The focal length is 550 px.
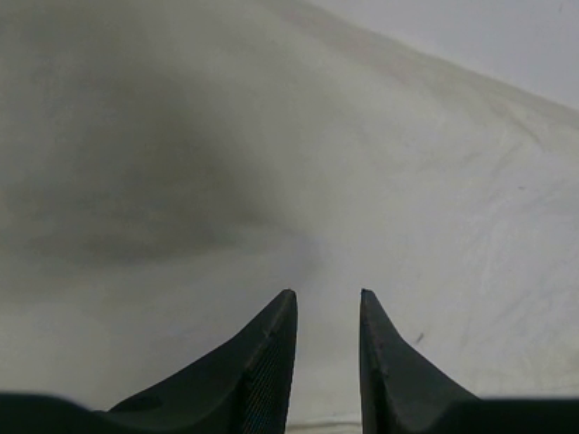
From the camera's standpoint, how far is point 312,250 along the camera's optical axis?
17.8cm

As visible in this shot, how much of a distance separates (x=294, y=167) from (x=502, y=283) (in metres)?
0.123

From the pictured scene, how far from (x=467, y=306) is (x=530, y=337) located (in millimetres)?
61

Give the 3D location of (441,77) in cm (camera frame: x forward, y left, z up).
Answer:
(17.4, -4.9, 4.4)

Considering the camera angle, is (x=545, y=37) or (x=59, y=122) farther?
(x=545, y=37)

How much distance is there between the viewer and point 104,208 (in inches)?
5.60

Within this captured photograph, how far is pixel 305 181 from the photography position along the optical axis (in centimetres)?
16.6

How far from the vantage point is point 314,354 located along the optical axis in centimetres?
19.7

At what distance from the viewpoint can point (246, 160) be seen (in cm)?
15.5

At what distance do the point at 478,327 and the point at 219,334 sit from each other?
0.408 feet

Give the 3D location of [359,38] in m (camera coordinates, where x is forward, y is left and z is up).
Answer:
(0.156, -0.020, 0.050)

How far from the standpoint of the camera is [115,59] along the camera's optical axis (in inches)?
5.13

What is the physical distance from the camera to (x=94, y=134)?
13.5 cm

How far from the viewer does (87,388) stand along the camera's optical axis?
6.31 inches

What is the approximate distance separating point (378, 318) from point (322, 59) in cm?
7.4

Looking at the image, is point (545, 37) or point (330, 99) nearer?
point (330, 99)

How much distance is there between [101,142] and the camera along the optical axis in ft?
0.446

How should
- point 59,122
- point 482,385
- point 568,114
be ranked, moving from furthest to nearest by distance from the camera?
point 482,385
point 568,114
point 59,122

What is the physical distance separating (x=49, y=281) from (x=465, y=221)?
14.2 cm

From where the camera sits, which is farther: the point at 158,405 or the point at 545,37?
the point at 545,37

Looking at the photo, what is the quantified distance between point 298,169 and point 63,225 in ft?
0.210

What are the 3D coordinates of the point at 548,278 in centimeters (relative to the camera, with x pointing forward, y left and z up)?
(24.8, -12.2, -2.9)

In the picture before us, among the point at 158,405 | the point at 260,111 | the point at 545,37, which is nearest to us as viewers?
the point at 158,405
